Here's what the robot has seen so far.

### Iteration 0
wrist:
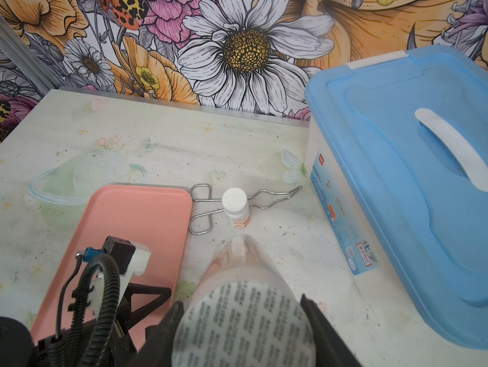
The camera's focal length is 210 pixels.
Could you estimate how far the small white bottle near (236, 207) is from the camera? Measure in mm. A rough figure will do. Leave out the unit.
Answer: 331
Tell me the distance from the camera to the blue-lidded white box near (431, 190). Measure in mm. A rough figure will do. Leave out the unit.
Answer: 218
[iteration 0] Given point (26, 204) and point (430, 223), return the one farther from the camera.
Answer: point (26, 204)
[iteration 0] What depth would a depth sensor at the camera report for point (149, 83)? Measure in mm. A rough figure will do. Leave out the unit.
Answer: 595

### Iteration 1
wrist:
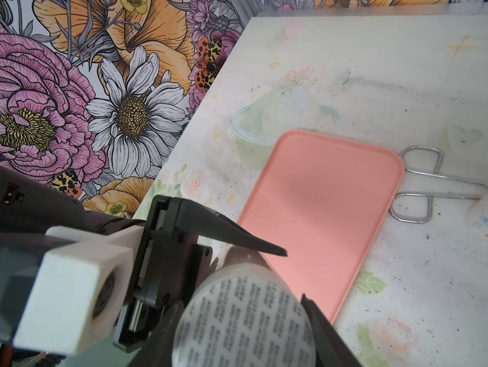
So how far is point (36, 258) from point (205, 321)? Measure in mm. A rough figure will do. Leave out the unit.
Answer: 62
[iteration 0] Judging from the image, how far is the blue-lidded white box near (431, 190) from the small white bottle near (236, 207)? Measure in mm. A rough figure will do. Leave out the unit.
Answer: 244
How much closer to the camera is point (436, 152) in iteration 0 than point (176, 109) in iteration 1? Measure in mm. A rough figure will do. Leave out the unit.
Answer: 421
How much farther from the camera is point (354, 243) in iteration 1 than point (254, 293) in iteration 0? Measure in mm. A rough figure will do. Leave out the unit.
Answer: 232
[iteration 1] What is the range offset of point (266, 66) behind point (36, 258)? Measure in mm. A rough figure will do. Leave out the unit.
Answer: 480
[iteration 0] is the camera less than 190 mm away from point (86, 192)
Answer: No.
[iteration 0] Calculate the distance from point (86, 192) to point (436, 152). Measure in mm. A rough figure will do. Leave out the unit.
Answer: 623
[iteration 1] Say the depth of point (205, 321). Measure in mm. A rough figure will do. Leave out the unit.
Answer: 75
